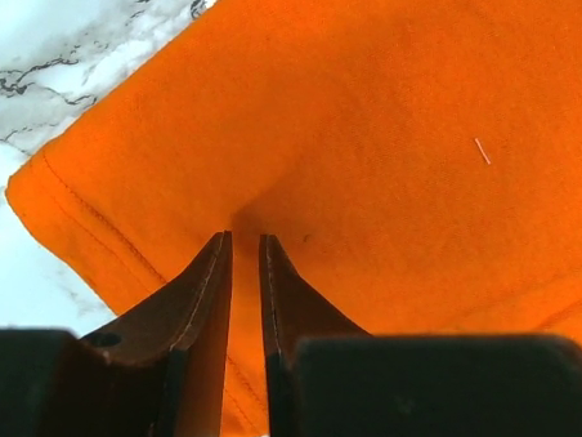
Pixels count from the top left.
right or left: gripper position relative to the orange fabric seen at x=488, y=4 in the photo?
left
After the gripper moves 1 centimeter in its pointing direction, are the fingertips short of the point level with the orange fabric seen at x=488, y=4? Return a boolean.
True
